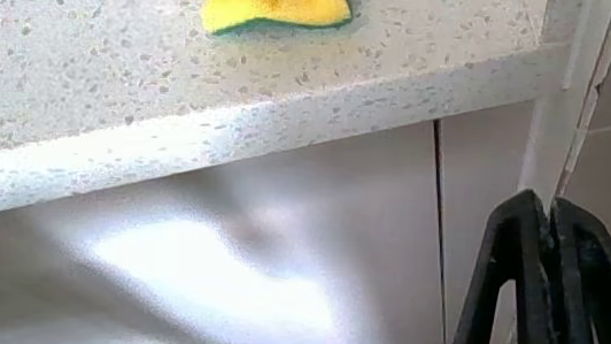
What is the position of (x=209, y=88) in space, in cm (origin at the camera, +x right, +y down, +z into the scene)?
(-3.6, -3.3, 32.2)

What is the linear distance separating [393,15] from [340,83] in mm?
38

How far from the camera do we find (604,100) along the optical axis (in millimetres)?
316

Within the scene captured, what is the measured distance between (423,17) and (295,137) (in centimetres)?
7.6

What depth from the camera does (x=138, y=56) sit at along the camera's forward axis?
33.4cm

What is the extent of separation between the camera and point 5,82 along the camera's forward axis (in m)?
0.341

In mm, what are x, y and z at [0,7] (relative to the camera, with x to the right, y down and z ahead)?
(-124, -68, 356)

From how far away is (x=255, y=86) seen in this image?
1.041 feet

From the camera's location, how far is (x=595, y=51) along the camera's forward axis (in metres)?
0.287

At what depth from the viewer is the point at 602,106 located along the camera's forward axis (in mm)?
320

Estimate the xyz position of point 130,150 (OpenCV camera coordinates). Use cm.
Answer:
(-7.0, -0.8, 33.5)

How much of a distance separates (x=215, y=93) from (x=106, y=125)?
0.147ft

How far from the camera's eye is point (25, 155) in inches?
13.04

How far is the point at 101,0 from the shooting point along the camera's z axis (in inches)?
13.73

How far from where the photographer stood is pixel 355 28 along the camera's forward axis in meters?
0.319
